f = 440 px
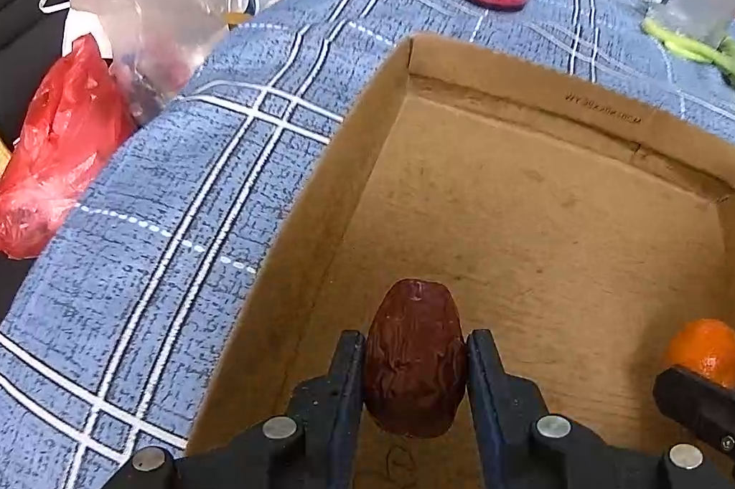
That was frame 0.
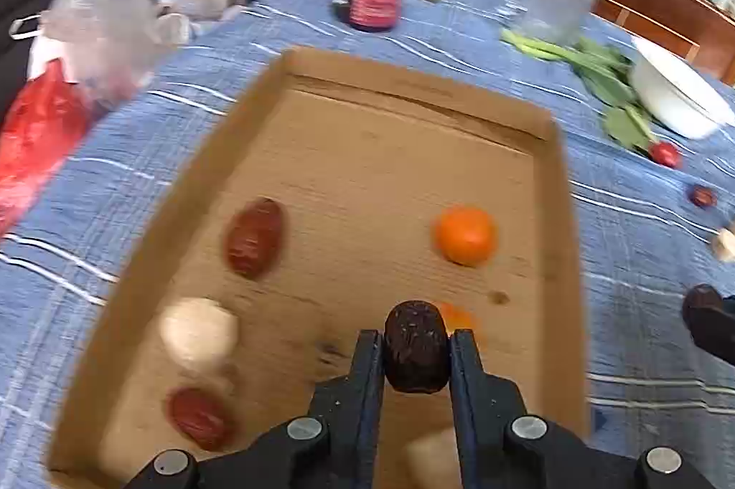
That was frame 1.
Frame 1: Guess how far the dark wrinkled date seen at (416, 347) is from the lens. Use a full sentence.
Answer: The camera is separated from the dark wrinkled date seen at (416, 347) by 11.1 centimetres.
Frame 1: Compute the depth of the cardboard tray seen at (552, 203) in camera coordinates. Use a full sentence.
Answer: The cardboard tray seen at (552, 203) lies at roughly 27.2 centimetres from the camera.
